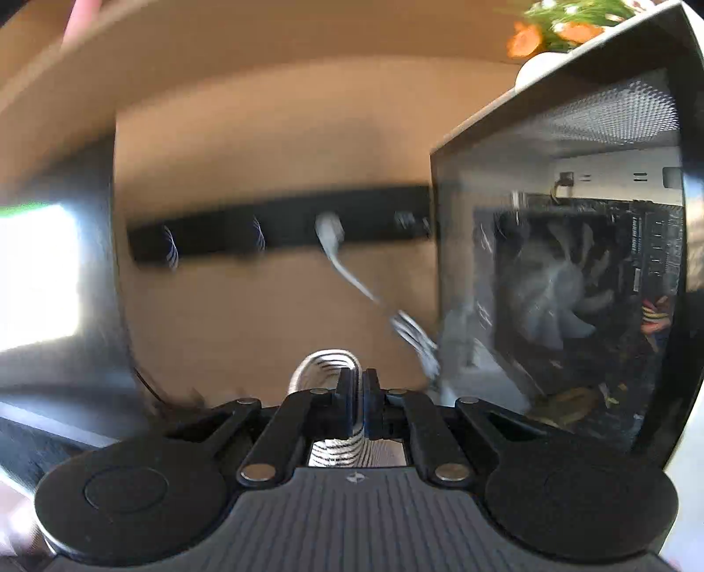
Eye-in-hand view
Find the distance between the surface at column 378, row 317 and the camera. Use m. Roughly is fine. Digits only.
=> 0.48
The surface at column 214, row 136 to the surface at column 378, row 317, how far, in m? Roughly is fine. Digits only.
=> 0.36
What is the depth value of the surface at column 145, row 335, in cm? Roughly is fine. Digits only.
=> 48
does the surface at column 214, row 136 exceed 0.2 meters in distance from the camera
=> yes
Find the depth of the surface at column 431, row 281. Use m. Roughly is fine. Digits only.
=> 0.47
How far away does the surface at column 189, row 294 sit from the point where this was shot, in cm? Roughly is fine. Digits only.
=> 46
